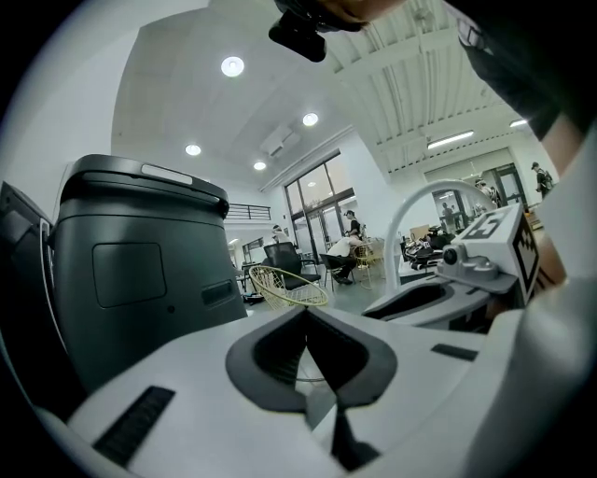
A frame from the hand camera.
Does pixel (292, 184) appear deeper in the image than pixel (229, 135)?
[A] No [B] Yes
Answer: [B]
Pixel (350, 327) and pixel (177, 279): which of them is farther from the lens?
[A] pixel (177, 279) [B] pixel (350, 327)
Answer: [A]
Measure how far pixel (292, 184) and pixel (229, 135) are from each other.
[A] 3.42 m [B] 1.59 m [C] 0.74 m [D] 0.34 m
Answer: [A]
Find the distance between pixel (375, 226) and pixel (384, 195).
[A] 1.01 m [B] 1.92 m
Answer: [A]
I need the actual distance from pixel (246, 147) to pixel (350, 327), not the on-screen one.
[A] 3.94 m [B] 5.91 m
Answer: [B]
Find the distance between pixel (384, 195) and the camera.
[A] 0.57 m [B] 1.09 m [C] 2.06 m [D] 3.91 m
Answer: [D]
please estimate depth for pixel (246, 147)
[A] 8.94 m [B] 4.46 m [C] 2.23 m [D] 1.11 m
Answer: [B]
